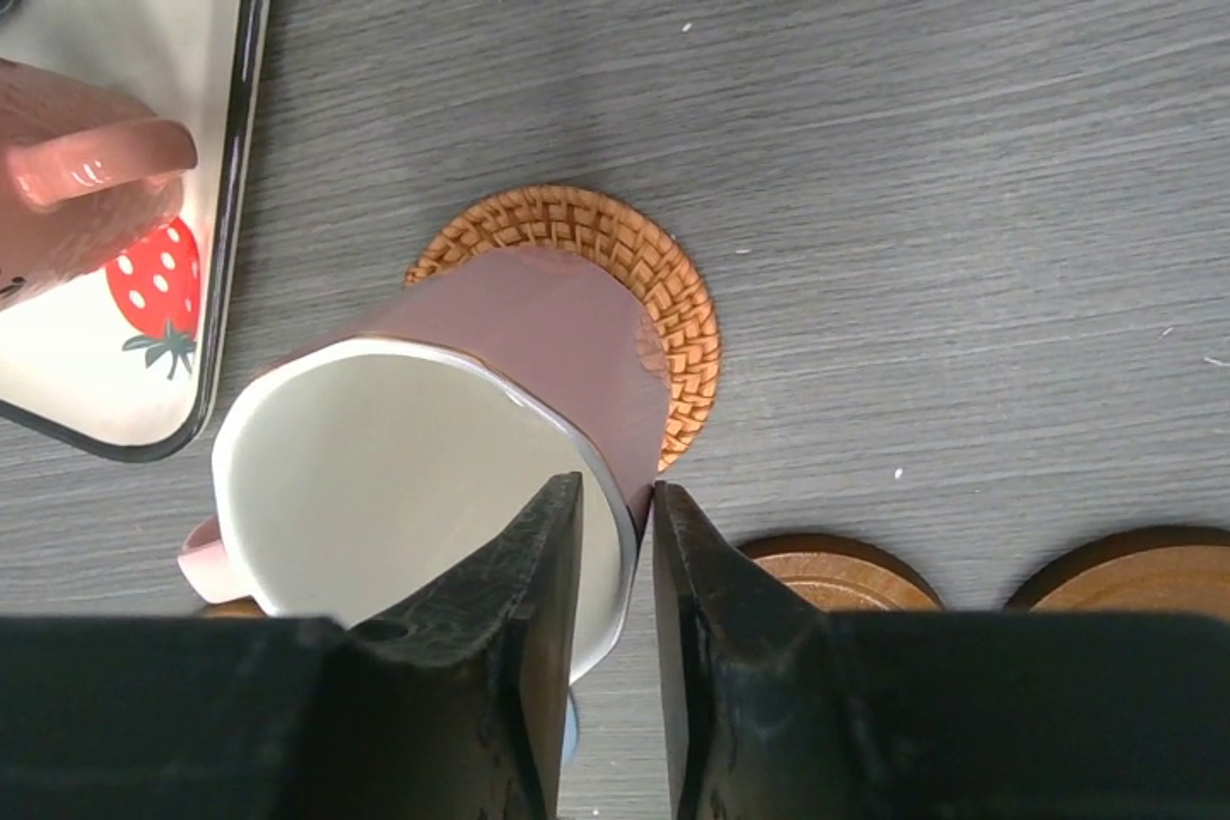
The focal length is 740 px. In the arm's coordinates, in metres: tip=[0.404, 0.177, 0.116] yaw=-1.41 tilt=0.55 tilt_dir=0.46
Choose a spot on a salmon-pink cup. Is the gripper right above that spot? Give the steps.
Salmon-pink cup: pixel (40, 161)
Spot straight below the gripper: (668, 362)
Offset right in the image ≈ -0.139 m
Offset up in the image ≈ 0.062 m
Image right, in the arm's axes = (cos(yaw), sin(yaw)) = (cos(-1.41), sin(-1.41)) = (0.160, -0.987)
Image up, in the arm's axes = (-sin(yaw), cos(yaw)) = (0.987, 0.160)
Move = offset right × image right + offset up × image up = -0.139 × (0.160, -0.987) + 0.062 × (0.987, 0.160) = (0.039, 0.147) m
Goal = tip + move = (0.404, 0.177) + (0.039, 0.147) = (0.443, 0.324) m
Length of the move = √(0.039² + 0.147²) = 0.152 m
Lined up (within 0.02 m)? 0.152 ≥ 0.02, so no
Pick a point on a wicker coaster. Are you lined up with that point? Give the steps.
Wicker coaster: pixel (564, 217)
Spot straight below the gripper: (668, 362)
Offset right in the image ≈ -0.033 m
Offset up in the image ≈ 0.045 m
Image right, in the arm's axes = (cos(yaw), sin(yaw)) = (cos(-1.41), sin(-1.41)) = (0.160, -0.987)
Image up, in the arm's axes = (-sin(yaw), cos(yaw)) = (0.987, 0.160)
Move = offset right × image right + offset up × image up = -0.033 × (0.160, -0.987) + 0.045 × (0.987, 0.160) = (0.039, 0.040) m
Goal = tip + move = (0.404, 0.177) + (0.039, 0.040) = (0.443, 0.217) m
Length of the move = √(0.039² + 0.040²) = 0.056 m
Lined up (within 0.02 m)? 0.056 ≥ 0.02, so no
